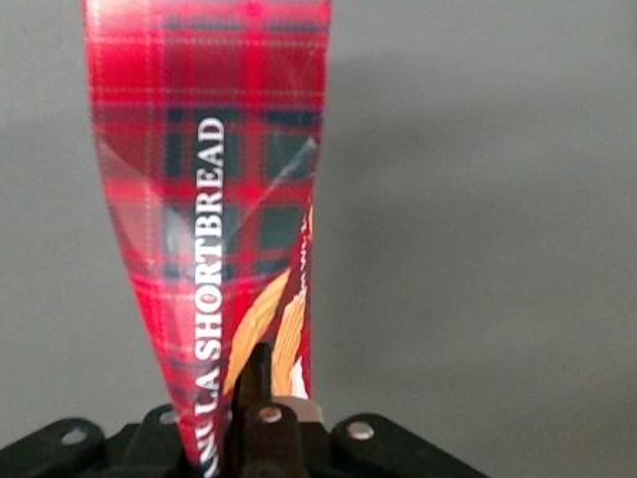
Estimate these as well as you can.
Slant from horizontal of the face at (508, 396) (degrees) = 0
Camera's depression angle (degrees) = 67
